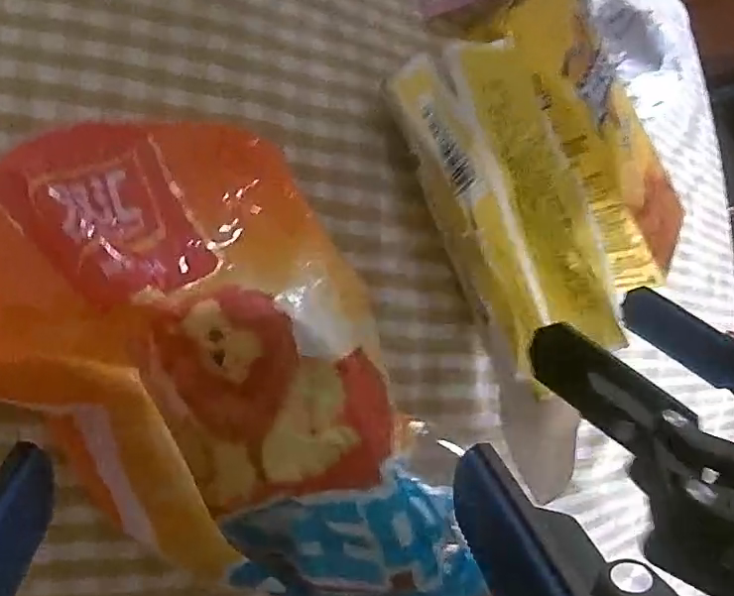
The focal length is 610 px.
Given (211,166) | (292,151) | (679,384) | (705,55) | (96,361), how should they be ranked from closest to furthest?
(96,361), (211,166), (292,151), (679,384), (705,55)

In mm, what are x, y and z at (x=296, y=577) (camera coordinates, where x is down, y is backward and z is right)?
(55, -111, -12)

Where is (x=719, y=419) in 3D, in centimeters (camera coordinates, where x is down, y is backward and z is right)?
(8.4, -37.9, 25.6)

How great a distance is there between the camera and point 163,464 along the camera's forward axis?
99 millimetres

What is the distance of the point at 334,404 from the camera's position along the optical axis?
0.106 m

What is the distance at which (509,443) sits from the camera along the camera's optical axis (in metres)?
0.219

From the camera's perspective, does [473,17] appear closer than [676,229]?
Yes

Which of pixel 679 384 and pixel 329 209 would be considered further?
pixel 679 384

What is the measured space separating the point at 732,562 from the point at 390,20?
7.78 inches

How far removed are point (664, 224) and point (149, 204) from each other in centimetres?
22.6

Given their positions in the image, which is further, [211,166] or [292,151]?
[292,151]

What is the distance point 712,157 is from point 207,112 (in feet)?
1.342

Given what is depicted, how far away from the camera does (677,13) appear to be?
421 mm

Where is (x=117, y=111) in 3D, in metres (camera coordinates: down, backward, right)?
(-0.048, -0.142, -0.062)

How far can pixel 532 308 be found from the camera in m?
0.189

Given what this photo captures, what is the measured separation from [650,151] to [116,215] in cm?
23.8

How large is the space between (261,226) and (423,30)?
0.453ft

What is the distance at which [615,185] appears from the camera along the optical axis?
0.227 meters

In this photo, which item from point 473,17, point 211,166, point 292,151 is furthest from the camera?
point 473,17

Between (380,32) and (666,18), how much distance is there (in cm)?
32.5

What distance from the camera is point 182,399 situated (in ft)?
0.332

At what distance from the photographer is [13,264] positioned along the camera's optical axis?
9.9cm

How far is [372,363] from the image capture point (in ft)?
0.370
